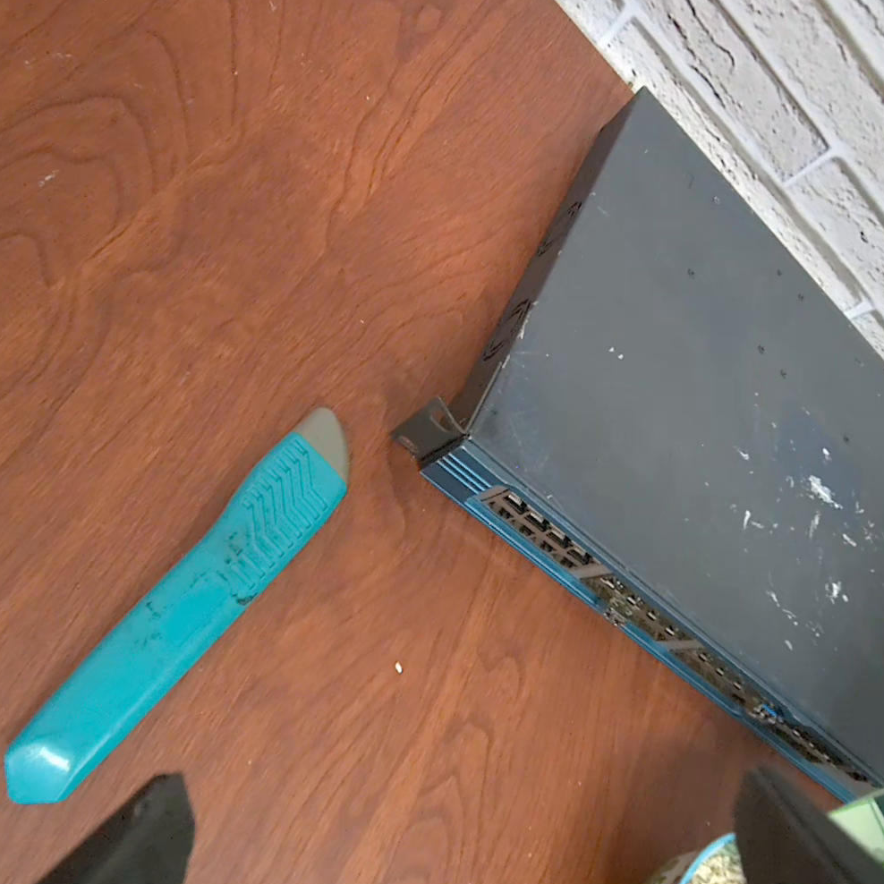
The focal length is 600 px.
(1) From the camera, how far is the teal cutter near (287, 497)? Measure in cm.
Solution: 24.1
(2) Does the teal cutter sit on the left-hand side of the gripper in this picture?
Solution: yes
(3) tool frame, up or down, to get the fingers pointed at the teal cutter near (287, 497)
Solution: down
